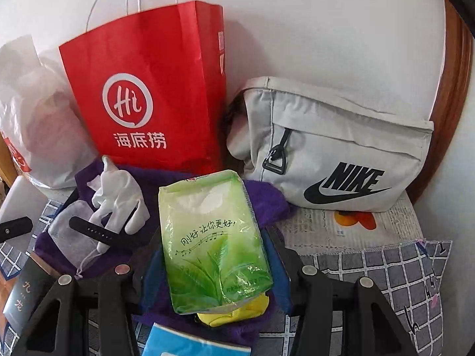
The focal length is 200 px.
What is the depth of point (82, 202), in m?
0.29
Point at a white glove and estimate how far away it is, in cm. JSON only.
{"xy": [119, 192], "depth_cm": 26.8}
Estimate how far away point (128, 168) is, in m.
0.33
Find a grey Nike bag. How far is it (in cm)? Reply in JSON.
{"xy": [333, 156], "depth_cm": 22.3}
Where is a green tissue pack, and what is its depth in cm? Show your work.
Pixel: (212, 238)
Edge pixels: (164, 257), (260, 233)
Span in pixels = sqrt((260 - 164)^2 + (257 - 233)^2) = 99 px
Real span ≈ 5.0 cm
Depth = focal length * real span / span in pixels = 200 * 5.0 / 99 = 10.1 cm
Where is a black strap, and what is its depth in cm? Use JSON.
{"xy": [93, 230], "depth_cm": 24.0}
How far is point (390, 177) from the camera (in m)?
0.21
